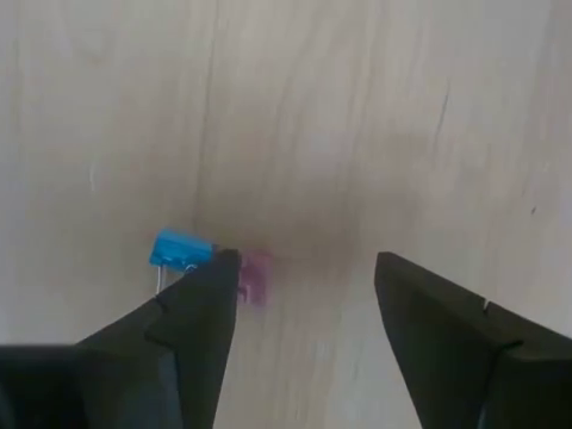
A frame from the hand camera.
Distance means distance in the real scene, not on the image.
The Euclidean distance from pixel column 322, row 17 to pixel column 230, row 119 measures 3.4 cm.
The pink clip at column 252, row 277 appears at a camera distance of 10.8 cm.
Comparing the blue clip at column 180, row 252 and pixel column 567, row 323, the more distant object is pixel column 567, row 323.
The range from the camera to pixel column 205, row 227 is 10.3 cm.
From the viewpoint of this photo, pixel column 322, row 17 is 9.7 cm away.
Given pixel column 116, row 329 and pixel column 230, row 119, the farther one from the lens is pixel column 230, row 119.
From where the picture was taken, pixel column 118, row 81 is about 9.2 cm away.
